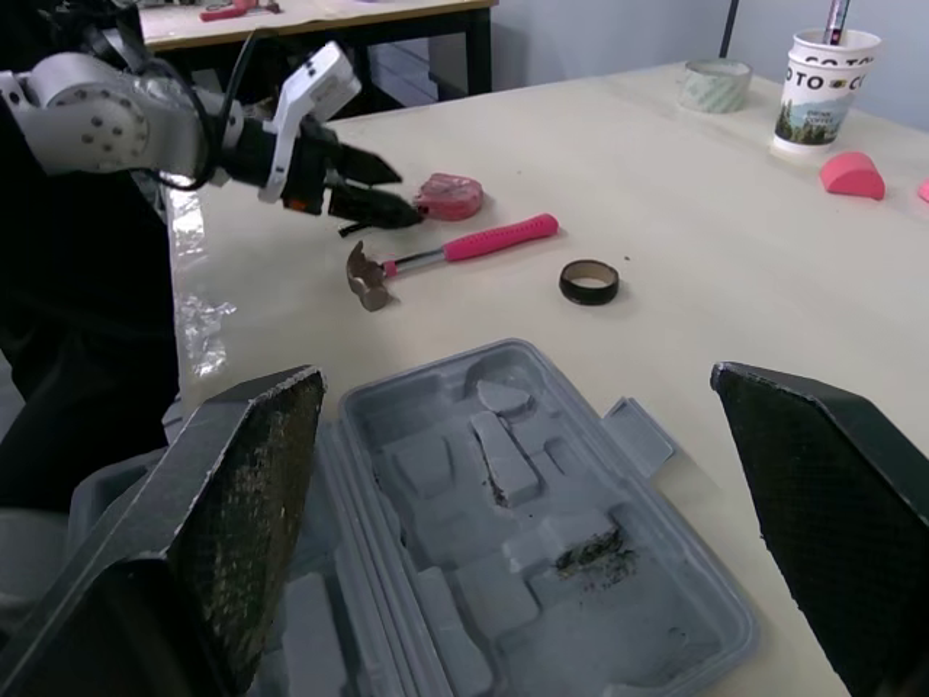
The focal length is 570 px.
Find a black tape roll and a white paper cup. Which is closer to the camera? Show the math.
Black tape roll: at (588, 269), depth ≈ 40.7 cm
White paper cup: at (817, 98), depth ≈ 51.2 cm
Comparison: 40.7 < 51.2
Answer: black tape roll
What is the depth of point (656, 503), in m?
0.25
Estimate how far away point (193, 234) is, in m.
0.52
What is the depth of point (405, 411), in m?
0.31
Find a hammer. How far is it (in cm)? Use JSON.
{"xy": [366, 275], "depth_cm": 41.3}
